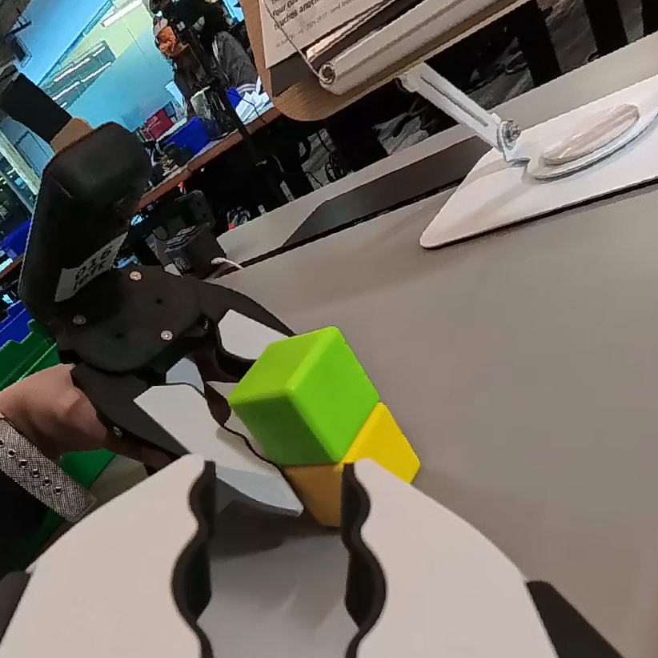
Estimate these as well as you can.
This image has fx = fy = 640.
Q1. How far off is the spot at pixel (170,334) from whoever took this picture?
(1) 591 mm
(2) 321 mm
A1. 2

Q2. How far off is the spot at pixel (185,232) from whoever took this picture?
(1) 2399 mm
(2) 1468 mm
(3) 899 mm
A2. 3

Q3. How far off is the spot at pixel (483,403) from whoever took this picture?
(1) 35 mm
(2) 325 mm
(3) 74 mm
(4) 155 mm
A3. 2

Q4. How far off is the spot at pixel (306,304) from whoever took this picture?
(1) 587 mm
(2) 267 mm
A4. 1

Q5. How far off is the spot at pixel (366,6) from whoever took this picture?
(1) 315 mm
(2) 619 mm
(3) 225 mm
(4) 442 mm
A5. 4

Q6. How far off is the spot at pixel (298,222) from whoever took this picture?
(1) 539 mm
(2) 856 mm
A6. 2

